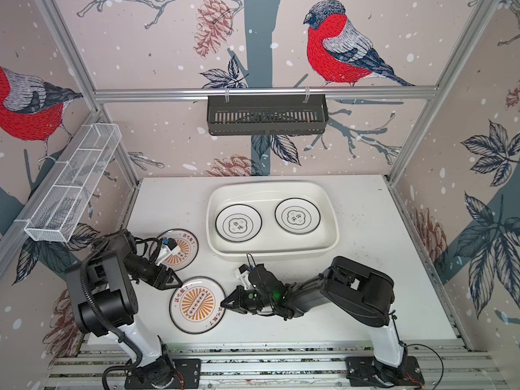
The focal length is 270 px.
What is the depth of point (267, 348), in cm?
81.4
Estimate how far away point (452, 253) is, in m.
0.89
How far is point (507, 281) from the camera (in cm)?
70.1
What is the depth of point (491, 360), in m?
0.77
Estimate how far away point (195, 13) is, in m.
0.79
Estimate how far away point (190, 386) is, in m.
0.73
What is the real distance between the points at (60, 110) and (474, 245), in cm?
130.8
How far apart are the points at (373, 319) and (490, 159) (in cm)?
59.5
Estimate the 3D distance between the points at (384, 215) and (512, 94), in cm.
54.6
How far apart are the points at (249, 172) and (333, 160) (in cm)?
38.0
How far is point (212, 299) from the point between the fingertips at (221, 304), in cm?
3.8
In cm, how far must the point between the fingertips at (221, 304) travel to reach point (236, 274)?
10.5
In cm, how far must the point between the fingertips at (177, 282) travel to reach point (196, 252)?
14.3
